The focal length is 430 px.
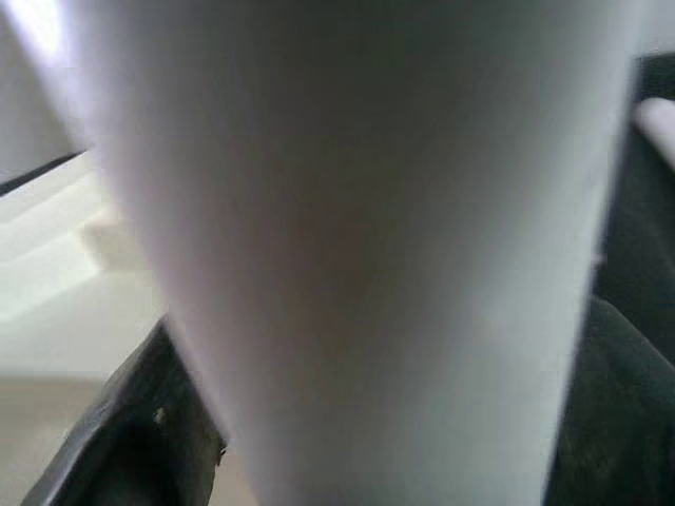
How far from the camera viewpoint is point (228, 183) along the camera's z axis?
0.166ft

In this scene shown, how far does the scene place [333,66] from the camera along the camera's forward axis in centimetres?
4.2

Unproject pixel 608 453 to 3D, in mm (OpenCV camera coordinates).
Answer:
(38, 29, 60)

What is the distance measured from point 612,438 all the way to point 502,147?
0.046 m

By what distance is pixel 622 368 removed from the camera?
0.060 metres

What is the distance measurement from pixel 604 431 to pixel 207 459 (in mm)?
60

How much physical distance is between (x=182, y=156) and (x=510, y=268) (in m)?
0.042

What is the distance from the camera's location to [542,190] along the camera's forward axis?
0.148 ft

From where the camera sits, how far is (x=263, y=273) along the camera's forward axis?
54 millimetres

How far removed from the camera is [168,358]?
0.064 meters

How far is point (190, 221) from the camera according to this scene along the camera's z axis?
54mm

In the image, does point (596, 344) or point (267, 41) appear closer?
point (267, 41)

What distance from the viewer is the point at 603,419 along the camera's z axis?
0.061 m

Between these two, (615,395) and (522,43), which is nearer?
(522,43)

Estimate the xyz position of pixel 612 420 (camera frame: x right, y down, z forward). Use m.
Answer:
(0.039, 0.025, 0.060)
